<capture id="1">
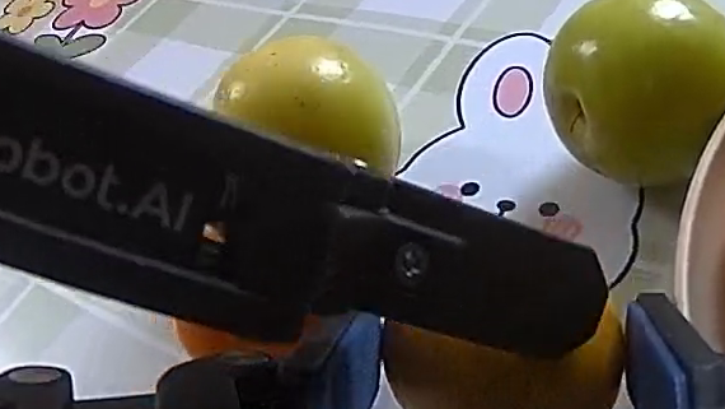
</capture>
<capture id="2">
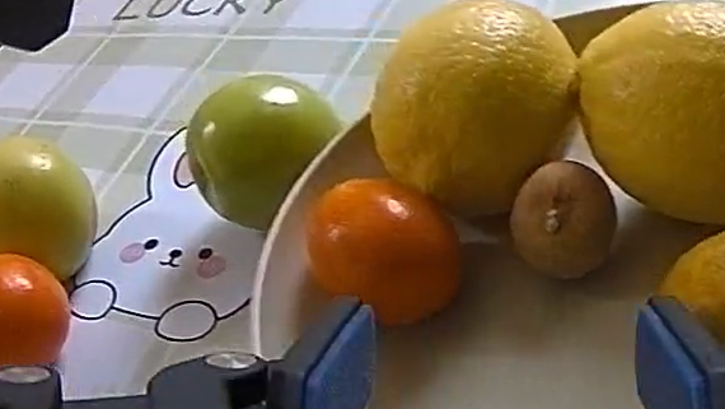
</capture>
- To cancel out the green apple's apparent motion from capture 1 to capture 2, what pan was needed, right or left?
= left
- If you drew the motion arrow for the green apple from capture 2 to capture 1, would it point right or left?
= right
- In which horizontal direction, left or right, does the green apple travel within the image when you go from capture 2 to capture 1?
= right
